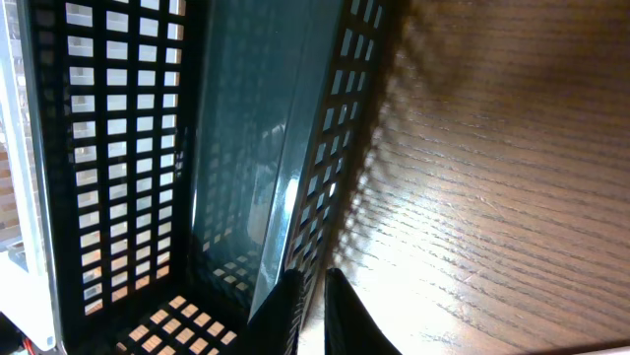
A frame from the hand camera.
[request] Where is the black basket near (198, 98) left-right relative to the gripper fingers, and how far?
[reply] left: 7.1 centimeters
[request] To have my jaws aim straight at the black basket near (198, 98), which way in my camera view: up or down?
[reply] up
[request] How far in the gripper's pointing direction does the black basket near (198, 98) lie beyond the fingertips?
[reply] 12.6 centimeters
